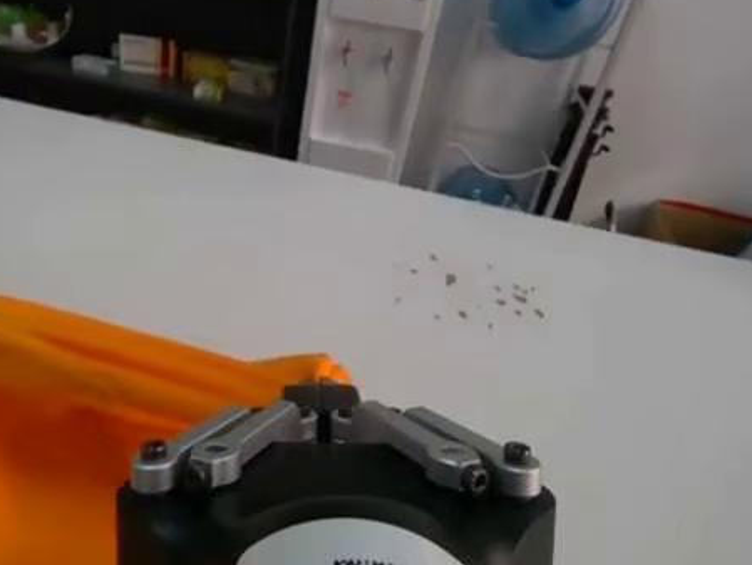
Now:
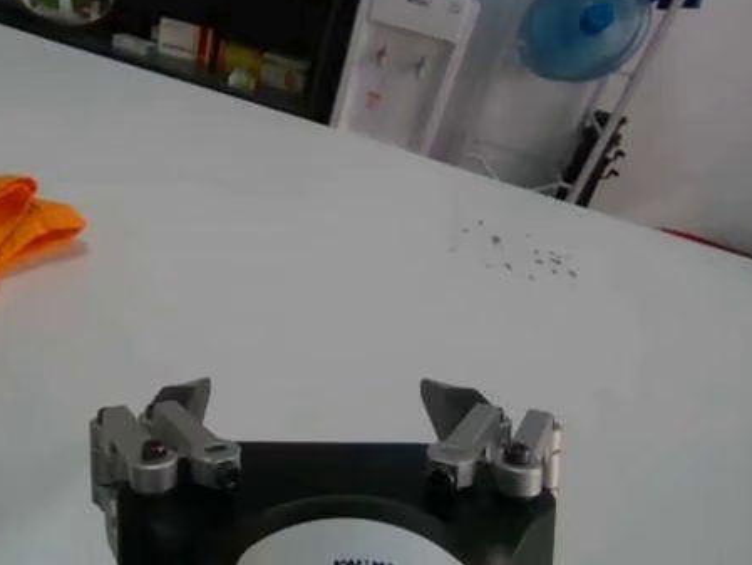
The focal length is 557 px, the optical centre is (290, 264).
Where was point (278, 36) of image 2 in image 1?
[242, 40]
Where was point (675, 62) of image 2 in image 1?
[658, 26]
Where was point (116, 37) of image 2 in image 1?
[75, 59]
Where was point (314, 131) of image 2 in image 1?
[248, 164]
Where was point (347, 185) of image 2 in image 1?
[280, 229]
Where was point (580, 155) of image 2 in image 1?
[567, 133]
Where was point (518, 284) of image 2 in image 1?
[475, 336]
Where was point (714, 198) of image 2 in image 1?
[712, 164]
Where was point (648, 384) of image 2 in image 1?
[630, 459]
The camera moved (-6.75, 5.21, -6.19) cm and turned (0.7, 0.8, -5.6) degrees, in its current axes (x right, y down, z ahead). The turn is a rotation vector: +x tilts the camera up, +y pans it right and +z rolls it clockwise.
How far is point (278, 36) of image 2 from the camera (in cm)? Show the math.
In image 1: (242, 40)
Lens distortion: small
Without the rotation = (242, 40) rotated by (-0.7, -0.8, 5.6) degrees = (256, 44)
Parallax in x = 256 - 278 = -22 px
Pixels from centre = 256 - 290 = -34 px
Depth = (focal length * move right - pixels from centre * move ahead) / parallax = (557 * (-6.75) - (-34) * (-6.19)) / (-22) = (-3759.75 - 210.46) / (-22) = -3970.21 / (-22) = 180.5 cm
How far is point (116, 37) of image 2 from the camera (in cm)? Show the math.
In image 1: (75, 59)
Lens distortion: small
Without the rotation = (75, 59) rotated by (-0.7, -0.8, 5.6) degrees = (88, 45)
Parallax in x = 88 - 116 = -28 px
Pixels from centre = 88 - 290 = -202 px
Depth = (focal length * move right - pixels from centre * move ahead) / parallax = (557 * (-6.75) - (-202) * (-6.19)) / (-28) = (-3759.75 - 1250.38) / (-28) = -5010.13 / (-28) = 178.9 cm
